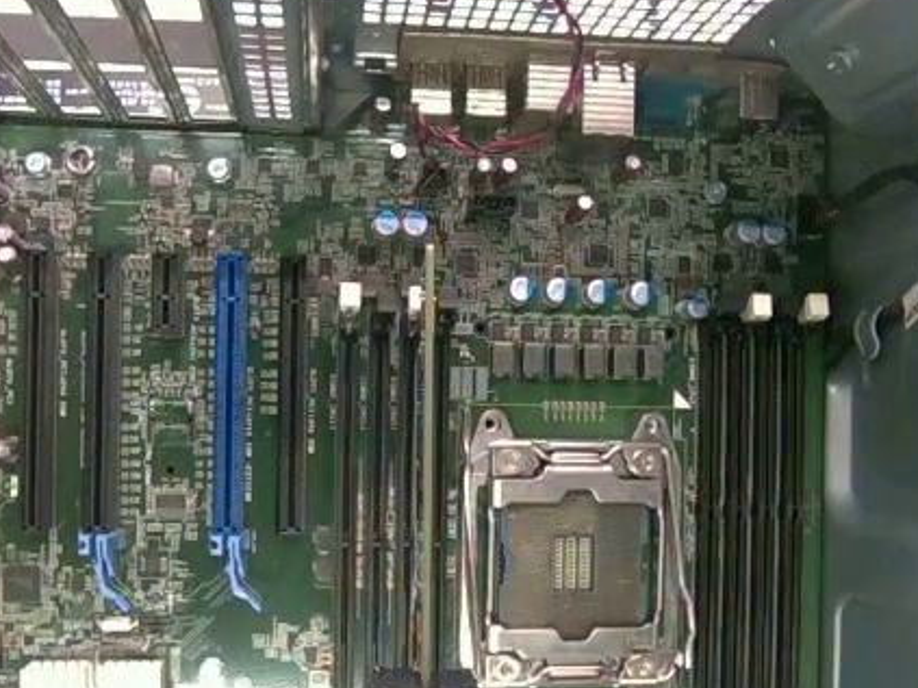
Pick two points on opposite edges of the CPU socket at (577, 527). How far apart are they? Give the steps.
Actual size: about 8.3 cm
Edge pixels: (577, 441), (577, 686)
Size in the image = 686 - 441 = 245 px
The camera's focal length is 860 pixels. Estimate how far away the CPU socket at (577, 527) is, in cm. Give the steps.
Distance = focal length * actual size / size in the image = 860 * 8.3 / 245 = 29.1 cm
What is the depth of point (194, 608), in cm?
28.2
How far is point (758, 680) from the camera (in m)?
0.295
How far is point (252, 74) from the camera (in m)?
0.238
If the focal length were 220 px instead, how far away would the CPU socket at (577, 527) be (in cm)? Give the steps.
Distance = focal length * actual size / size in the image = 220 * 8.3 / 245 = 7.5 cm
